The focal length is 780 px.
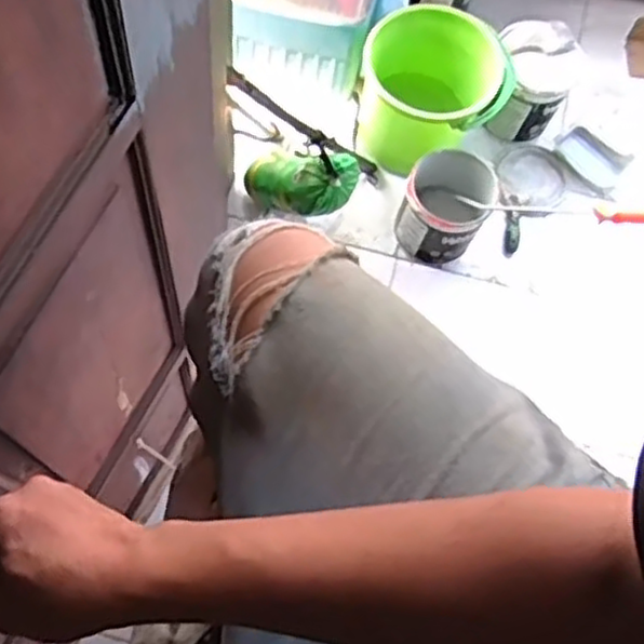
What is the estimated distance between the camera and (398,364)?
44.7 cm

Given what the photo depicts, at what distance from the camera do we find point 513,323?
1.707 meters

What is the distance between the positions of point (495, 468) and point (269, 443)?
12.7 cm

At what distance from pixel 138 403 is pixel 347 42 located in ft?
3.399

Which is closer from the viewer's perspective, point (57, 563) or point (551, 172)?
point (57, 563)

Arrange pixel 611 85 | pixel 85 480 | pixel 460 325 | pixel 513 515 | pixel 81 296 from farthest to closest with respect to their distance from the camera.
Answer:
pixel 611 85, pixel 460 325, pixel 85 480, pixel 81 296, pixel 513 515

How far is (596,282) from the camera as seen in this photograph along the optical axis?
173.2 centimetres

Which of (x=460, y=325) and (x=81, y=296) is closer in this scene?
(x=81, y=296)

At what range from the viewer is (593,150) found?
72.16 inches

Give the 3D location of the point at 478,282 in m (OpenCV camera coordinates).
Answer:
(0.324, -0.080, 1.676)

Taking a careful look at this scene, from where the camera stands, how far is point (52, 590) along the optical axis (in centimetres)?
33.5

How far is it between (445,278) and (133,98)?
3.969 ft

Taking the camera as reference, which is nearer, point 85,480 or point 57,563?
point 57,563

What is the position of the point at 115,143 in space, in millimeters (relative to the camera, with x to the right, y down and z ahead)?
(-151, -130, 566)

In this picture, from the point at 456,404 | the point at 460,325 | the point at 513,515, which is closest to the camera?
the point at 513,515

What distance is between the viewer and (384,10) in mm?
1852

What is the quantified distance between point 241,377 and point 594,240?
140.3 centimetres

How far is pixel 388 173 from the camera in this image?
176.5 centimetres

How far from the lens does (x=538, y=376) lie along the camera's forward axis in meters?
1.772

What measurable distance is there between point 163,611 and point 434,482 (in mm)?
160

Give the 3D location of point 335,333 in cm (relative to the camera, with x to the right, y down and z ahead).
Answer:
(0.7, 0.7, 46.3)

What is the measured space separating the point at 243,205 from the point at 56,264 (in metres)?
1.172

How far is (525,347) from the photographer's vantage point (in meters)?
1.741
